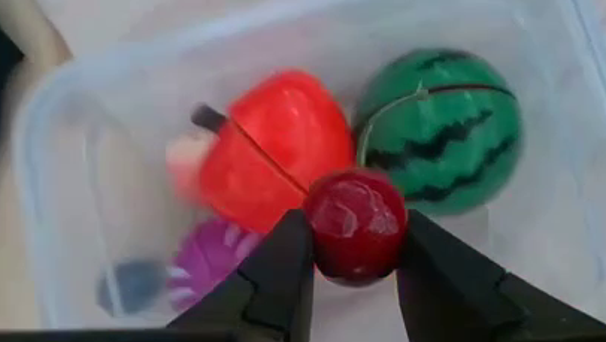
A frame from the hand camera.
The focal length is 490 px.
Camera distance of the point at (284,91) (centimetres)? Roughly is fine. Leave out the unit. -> 16
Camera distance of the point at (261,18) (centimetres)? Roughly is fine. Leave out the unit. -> 14
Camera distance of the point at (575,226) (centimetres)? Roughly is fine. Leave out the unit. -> 21
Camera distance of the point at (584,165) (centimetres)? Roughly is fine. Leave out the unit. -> 20
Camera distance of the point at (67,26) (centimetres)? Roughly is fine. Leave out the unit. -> 24
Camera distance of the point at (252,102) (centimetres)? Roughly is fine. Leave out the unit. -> 16
